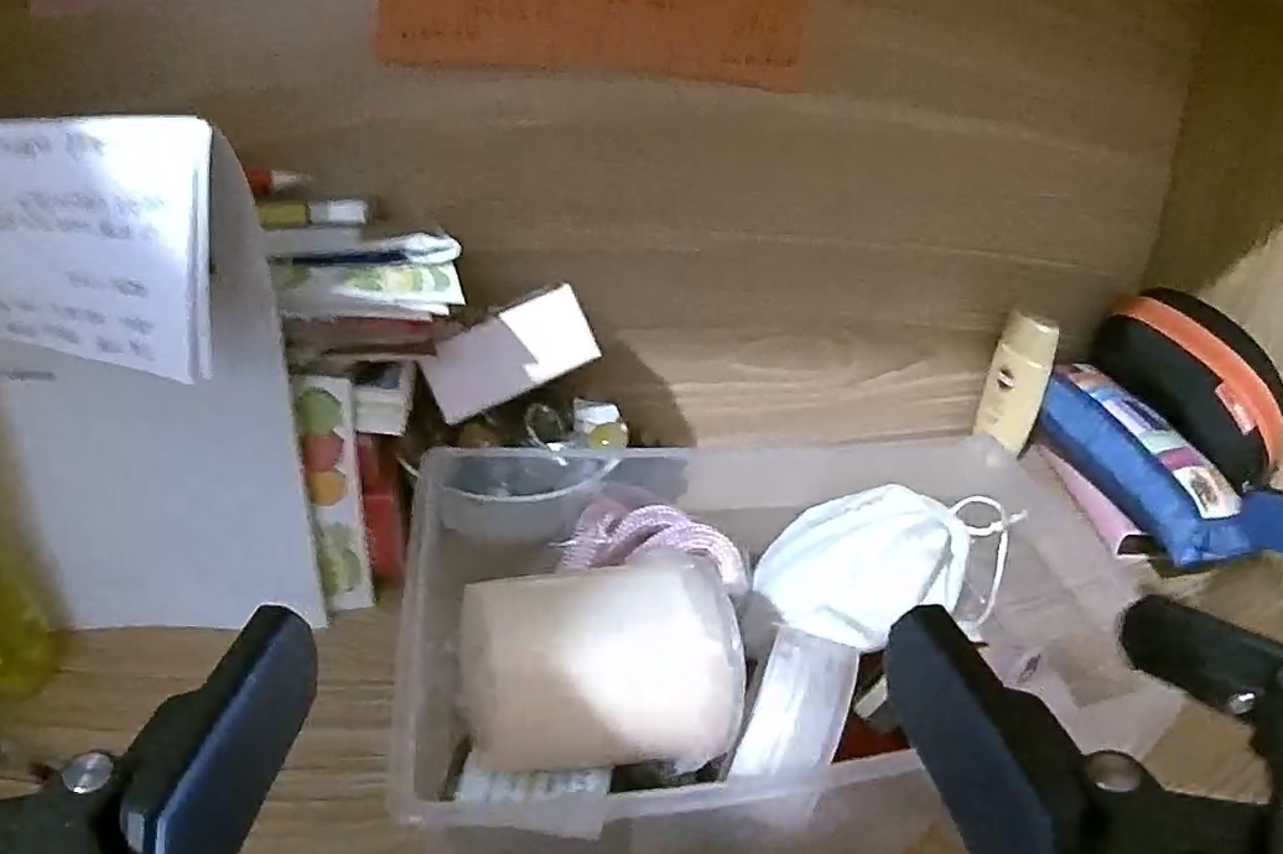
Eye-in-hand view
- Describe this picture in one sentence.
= A gripper reaches towards a clear plastic bin of odds and ends on a wooden shelf, with papers and small items on either side.
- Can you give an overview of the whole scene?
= A clear plastic bin sits on a wood-grain surface, holding a pale roll-shaped object, a pinkish cord and a pale face mask. Papers and small boxes are stacked on the left, while a cream bottle, a blue pouch and a black case with an orange stripe are on the right. Dark gripper fingers show at the bottom, and an orange paper is on the wooden panel at the back.
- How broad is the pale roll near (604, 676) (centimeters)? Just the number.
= 7.3
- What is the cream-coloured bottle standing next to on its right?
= A blue pouch
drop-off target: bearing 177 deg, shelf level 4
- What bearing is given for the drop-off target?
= The drop-off target's bearing is 177 deg.
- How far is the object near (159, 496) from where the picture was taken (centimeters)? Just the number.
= 24.8
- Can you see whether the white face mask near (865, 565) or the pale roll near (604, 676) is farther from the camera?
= white face mask
